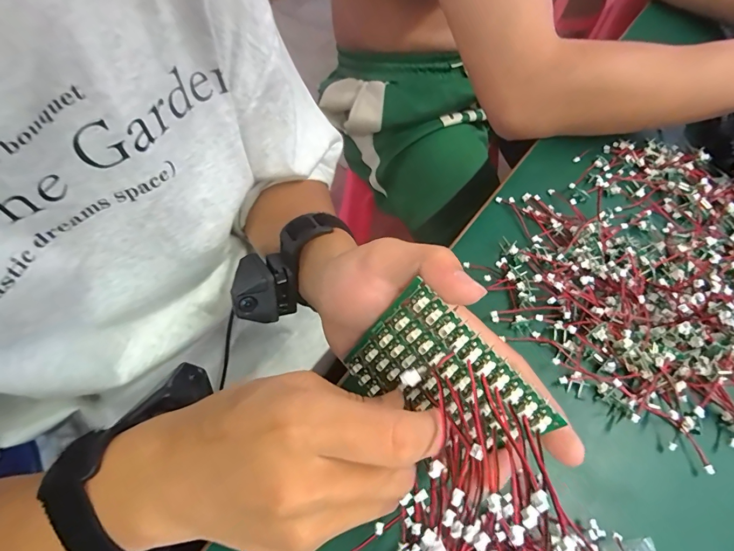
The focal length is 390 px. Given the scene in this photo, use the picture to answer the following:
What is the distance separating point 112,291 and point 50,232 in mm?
62

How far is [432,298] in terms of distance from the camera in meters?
0.17

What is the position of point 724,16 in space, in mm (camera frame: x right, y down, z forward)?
(455, -330, 497)

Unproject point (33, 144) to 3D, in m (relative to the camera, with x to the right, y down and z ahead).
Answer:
(-0.155, -0.061, 0.181)

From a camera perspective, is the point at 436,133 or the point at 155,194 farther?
the point at 436,133

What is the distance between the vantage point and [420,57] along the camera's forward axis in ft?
2.00

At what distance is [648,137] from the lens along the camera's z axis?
0.40 meters

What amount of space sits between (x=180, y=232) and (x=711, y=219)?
43.2 centimetres

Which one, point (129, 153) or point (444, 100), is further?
point (444, 100)

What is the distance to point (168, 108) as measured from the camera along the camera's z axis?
0.22 m

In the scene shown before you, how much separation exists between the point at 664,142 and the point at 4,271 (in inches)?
21.48

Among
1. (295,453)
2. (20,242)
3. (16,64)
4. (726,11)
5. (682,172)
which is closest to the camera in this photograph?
(295,453)

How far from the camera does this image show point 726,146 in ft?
1.21

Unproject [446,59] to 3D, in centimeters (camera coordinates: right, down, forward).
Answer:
(12.4, -33.7, 60.8)

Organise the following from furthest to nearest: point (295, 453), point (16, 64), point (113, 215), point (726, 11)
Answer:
point (726, 11)
point (113, 215)
point (16, 64)
point (295, 453)

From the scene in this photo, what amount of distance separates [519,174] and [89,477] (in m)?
0.38

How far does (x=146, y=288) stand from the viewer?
28.7cm

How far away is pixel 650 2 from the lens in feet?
1.76

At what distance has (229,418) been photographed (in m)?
0.16

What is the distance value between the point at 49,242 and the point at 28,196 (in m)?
0.04

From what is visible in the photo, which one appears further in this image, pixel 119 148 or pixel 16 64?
pixel 119 148

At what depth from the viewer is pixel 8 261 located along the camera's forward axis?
0.20 meters

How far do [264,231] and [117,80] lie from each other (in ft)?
0.59
